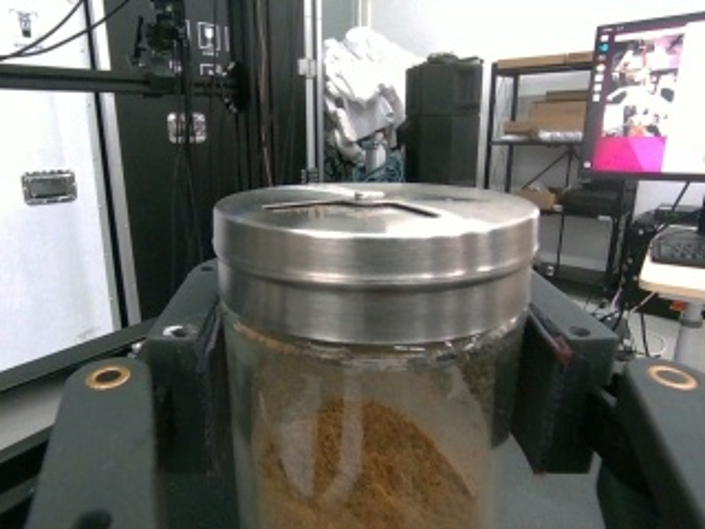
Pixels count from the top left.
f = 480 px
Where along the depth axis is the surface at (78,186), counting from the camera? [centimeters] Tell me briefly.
From the viewpoint of this photo, the surface at (78,186) is 154.7 centimeters away.

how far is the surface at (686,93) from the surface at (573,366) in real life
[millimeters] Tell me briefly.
The surface at (686,93) lies at a distance from the surface at (573,366) of about 1317 millimeters.

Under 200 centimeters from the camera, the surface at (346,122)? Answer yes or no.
No

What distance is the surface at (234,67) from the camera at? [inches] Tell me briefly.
Along the camera's viewing axis, the surface at (234,67) is 42.8 inches out.

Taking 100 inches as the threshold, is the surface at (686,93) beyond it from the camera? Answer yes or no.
No

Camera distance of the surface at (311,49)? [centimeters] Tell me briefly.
The surface at (311,49) appears at a camera distance of 221.3 centimeters.

